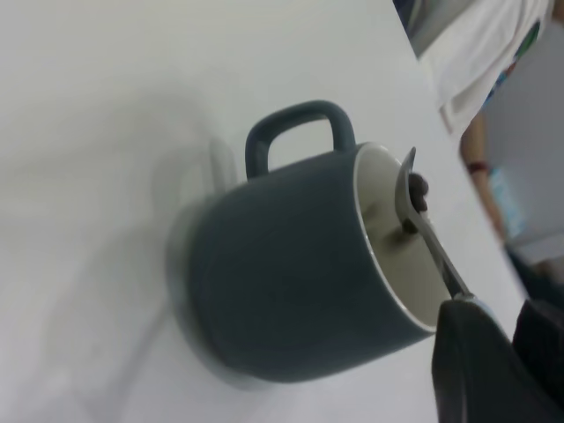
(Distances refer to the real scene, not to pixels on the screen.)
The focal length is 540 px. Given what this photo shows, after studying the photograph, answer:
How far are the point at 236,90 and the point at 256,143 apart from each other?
0.235ft

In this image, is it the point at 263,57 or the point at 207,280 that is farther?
the point at 263,57

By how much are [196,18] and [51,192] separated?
6.43 inches

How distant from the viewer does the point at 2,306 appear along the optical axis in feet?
0.56

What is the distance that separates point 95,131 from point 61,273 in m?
0.07

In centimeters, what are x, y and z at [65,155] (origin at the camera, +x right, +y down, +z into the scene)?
(-8.6, -2.4, 21.1)

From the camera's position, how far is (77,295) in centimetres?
19.5

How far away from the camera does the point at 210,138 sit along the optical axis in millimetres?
290

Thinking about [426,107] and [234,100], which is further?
[426,107]

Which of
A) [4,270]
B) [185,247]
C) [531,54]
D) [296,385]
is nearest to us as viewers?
[4,270]

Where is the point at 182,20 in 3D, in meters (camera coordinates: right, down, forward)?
(-0.059, -0.111, 0.306)

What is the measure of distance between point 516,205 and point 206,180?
1.38 m

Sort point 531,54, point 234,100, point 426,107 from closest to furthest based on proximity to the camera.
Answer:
1. point 234,100
2. point 426,107
3. point 531,54

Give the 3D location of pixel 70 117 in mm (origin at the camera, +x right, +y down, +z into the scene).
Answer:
(-87, -40, 219)

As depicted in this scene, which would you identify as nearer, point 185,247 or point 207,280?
point 207,280

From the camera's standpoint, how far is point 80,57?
234 mm

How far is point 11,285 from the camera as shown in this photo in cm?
17.7

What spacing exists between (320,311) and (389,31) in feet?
1.78

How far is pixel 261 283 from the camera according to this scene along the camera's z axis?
0.669 feet

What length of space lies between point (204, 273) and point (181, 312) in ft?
0.08

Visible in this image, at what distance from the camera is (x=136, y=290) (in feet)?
0.71

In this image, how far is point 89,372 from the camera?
0.19m

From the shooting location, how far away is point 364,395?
0.33 meters
